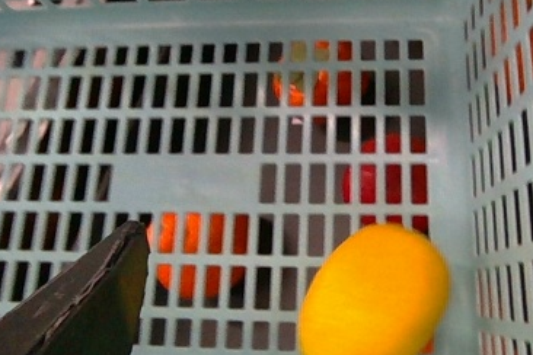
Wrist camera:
- Depth to the single yellow oval lemon, please. (in cm) Tell me briefly.
- 26.5cm from the camera.
